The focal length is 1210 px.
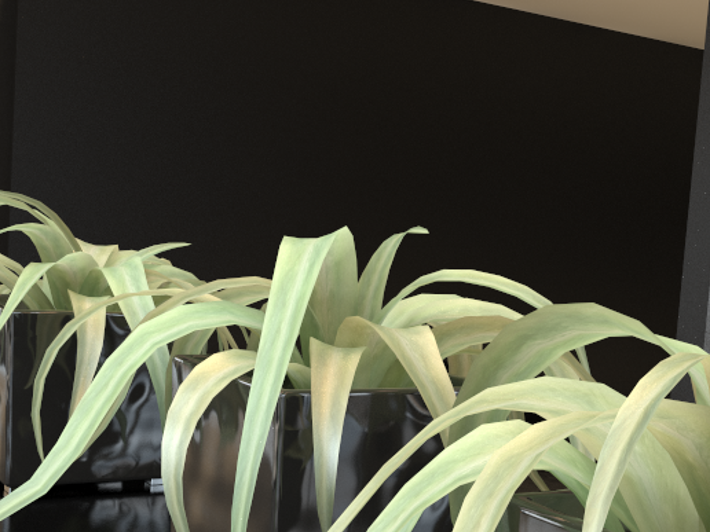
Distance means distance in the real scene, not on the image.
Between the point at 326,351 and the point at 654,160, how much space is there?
27.8ft

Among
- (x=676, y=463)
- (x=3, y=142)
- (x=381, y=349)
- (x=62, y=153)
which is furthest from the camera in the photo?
(x=62, y=153)

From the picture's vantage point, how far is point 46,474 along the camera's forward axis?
2.23 feet

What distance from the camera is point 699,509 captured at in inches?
16.2

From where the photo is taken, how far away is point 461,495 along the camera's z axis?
20.5 inches

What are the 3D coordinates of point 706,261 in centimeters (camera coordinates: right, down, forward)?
(123, -2, 417)

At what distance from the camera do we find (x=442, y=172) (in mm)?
7863

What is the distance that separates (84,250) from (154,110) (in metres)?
5.92

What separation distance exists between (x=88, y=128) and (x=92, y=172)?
232 millimetres

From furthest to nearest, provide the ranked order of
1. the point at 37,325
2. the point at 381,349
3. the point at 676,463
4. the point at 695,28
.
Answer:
1. the point at 695,28
2. the point at 37,325
3. the point at 381,349
4. the point at 676,463

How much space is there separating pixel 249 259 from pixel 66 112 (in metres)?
1.31

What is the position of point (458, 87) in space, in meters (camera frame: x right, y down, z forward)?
(0.67, -1.15, 7.88)

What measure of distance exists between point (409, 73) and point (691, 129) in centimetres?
250

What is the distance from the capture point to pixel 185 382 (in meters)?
0.66

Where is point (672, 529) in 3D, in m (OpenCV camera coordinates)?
(0.11, 0.09, 0.41)

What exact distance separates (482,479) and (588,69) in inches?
327

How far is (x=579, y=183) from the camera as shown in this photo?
8.44 meters

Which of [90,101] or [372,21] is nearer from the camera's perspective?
[90,101]

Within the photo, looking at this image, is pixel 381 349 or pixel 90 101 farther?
pixel 90 101

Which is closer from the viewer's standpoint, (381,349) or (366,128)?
(381,349)

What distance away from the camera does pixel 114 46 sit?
6.77 metres

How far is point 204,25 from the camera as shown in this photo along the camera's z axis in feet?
23.0

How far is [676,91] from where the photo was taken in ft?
29.0
